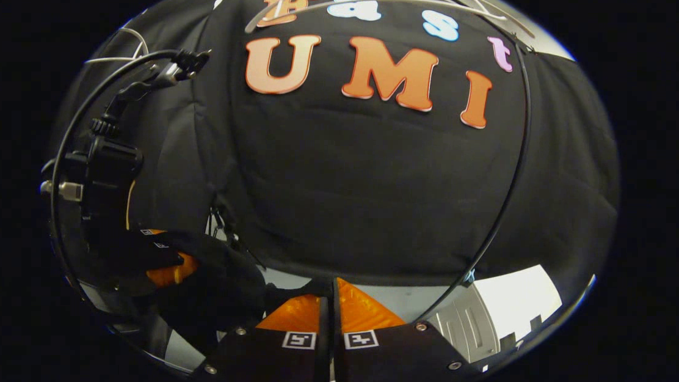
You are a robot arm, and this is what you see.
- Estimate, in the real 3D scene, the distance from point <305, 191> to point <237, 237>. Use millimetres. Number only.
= 549
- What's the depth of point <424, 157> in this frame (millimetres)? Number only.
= 767
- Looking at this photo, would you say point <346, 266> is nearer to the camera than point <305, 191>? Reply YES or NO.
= NO
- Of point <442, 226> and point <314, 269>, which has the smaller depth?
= point <442, 226>
